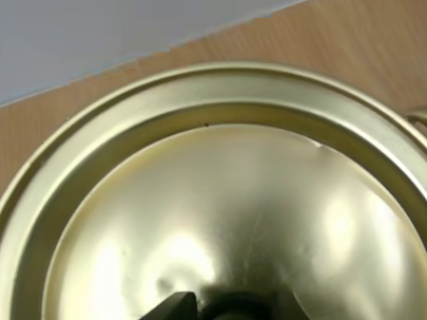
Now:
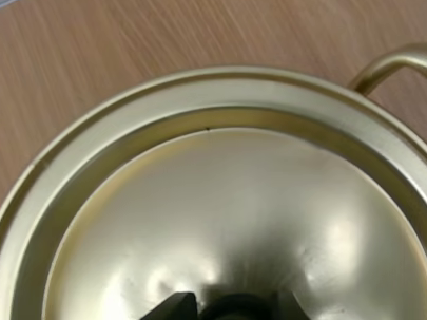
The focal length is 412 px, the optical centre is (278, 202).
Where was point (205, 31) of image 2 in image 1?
hidden
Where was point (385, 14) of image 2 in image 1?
[417, 96]
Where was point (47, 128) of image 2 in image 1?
hidden
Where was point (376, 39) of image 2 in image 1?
[408, 116]
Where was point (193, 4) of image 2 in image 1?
hidden
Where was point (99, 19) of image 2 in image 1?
hidden
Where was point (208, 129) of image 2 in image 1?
moved
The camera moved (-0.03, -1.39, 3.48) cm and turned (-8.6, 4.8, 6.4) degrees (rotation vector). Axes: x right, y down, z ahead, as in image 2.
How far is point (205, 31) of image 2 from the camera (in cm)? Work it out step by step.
Match in image 1: hidden, so can't triangulate
Estimated depth ~ 21.6 cm
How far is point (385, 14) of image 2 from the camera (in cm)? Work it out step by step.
Match in image 1: (417, 96)
Lens distortion: small
With the camera's turn undone = (417, 96) rotated by (8.6, -4.8, -6.4) degrees = (369, 17)
Parallax in x = 369 - 385 = -16 px
Pixels from centre = 369 - 278 = 91 px
Depth = (focal length * move right - pixels from centre * move ahead) / parallax = (412 * (-0.03) - 91 * 3.48) / (-16) = (-12.36 - 316.68) / (-16) = -329.04 / (-16) = 20.6 cm
